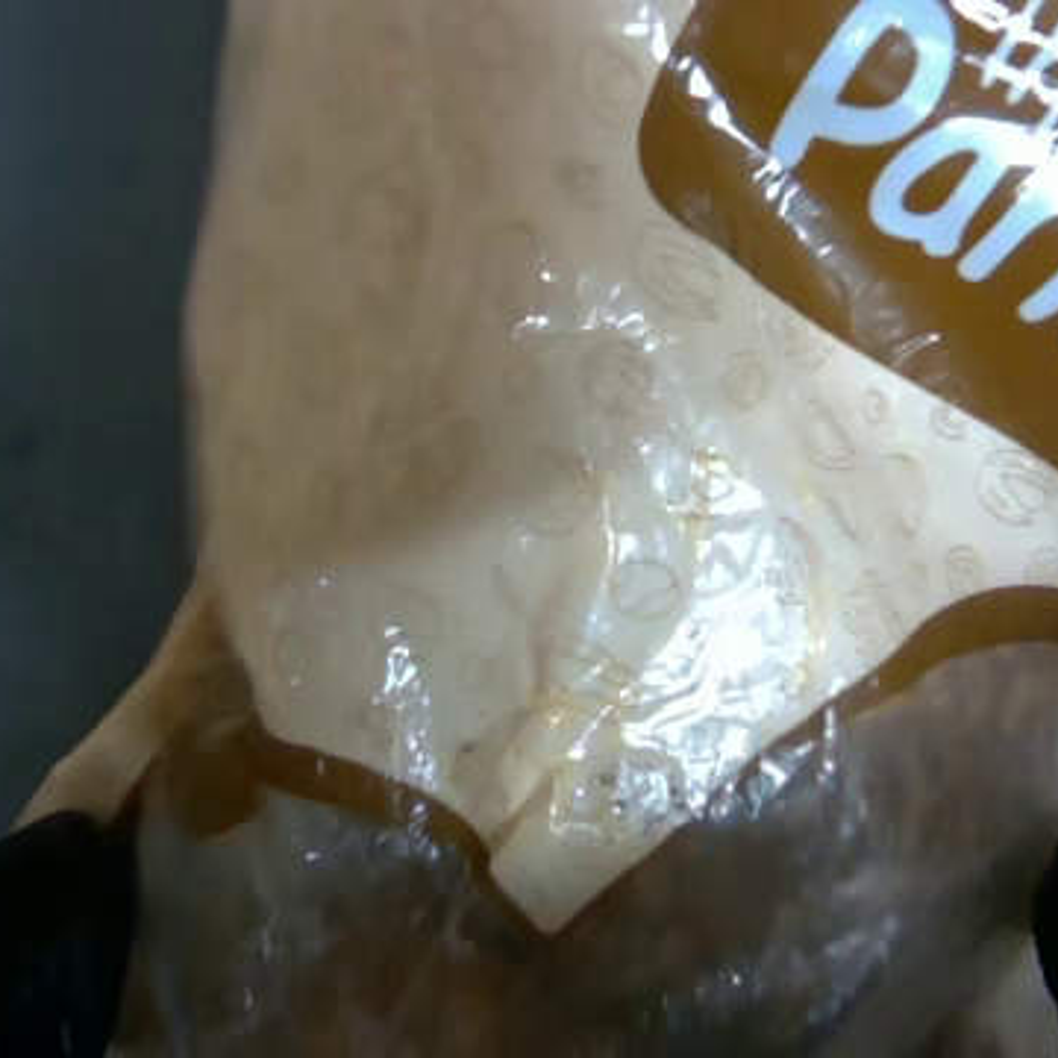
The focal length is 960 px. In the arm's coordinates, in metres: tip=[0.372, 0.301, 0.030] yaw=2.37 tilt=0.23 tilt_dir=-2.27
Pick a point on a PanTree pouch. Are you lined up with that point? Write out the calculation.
PanTree pouch: at (759, 636)
Where the gripper would land: (566, 869)
Offset right in the image ≈ 0.019 m
Offset up in the image ≈ 0.022 m
Image right, in the arm's axes = (cos(yaw), sin(yaw)) = (cos(2.37), sin(2.37)) = (-0.717, 0.697)
Image up, in the arm's axes = (-sin(yaw), cos(yaw)) = (-0.697, -0.717)
Move = offset right × image right + offset up × image up = 0.019 × (-0.717, 0.697) + 0.022 × (-0.697, -0.717) = (-0.029, -0.003) m
New position = tip + move = (0.372, 0.301) + (-0.029, -0.003) = (0.343, 0.298) m
Length of the move = √((-0.029)² + (-0.003)²) = 0.029 m
Lined up (within 0.02 m)? 0.029 ≥ 0.02, so no
